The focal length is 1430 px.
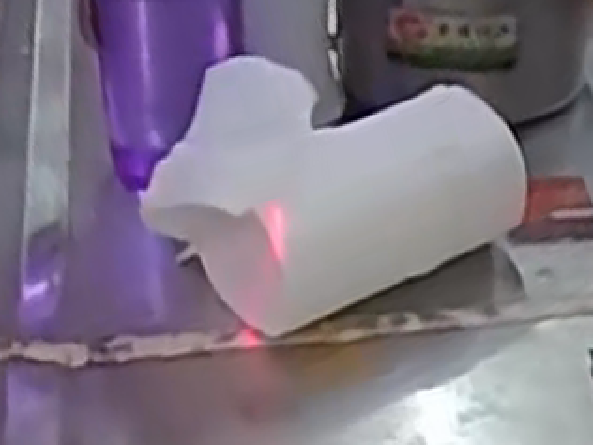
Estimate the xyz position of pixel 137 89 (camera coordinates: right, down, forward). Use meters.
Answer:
(-0.079, -0.066, 0.708)

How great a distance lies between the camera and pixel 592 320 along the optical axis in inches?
23.76

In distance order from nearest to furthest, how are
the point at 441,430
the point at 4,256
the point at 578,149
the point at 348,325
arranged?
the point at 441,430
the point at 348,325
the point at 578,149
the point at 4,256

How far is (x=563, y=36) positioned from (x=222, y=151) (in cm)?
28.0

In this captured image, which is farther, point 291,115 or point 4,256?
point 4,256

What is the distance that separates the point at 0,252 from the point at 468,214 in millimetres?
1193

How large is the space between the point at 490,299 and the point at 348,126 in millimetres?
95

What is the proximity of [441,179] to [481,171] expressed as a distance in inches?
0.68

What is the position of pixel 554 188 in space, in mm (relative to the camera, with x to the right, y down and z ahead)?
(123, -16, 689)

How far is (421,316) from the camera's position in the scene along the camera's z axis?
0.60 m

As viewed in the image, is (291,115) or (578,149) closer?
(291,115)

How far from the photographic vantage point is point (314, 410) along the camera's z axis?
56.9 centimetres

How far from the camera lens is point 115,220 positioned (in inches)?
29.89

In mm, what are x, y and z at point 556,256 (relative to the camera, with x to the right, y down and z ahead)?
(116, 15, 648)

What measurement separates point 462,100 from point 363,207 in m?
0.06

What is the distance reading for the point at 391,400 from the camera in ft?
1.86

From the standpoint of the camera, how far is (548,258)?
0.65 m

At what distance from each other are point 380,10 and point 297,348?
219 millimetres

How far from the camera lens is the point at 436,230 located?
62.9cm

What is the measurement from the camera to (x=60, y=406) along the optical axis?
22.47 inches

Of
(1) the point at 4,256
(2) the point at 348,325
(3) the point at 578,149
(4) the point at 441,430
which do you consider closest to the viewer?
(4) the point at 441,430

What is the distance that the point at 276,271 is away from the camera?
62.9cm
